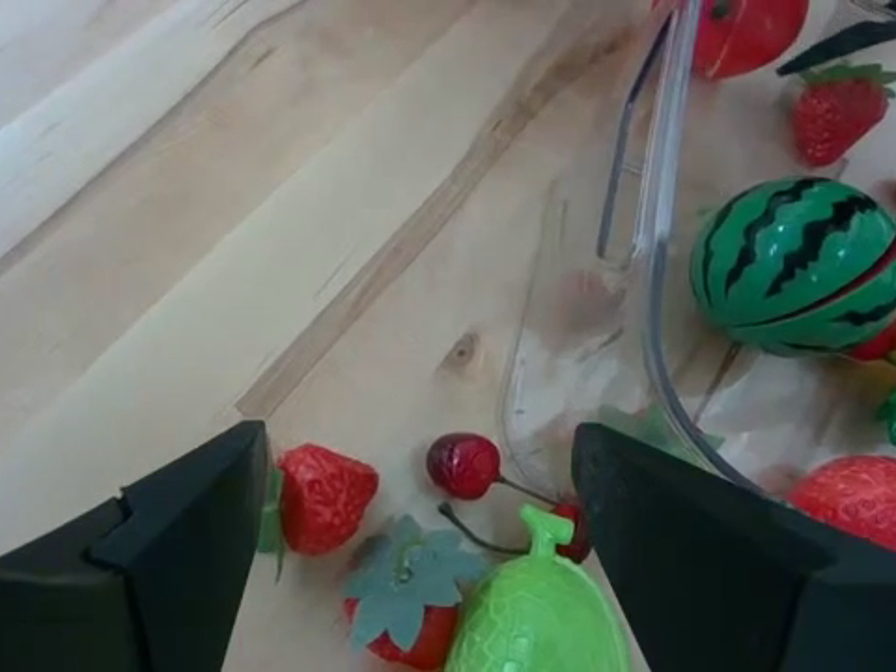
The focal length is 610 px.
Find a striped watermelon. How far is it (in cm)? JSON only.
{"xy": [801, 264], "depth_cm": 18.5}
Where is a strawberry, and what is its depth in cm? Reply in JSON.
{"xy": [839, 112], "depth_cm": 25.6}
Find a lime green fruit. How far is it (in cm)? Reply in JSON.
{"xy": [540, 607], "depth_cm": 16.1}
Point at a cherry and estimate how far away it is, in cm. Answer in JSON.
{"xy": [465, 463], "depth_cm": 18.8}
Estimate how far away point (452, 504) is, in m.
0.202
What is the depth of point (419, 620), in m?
0.161
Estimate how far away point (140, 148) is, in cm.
22.4
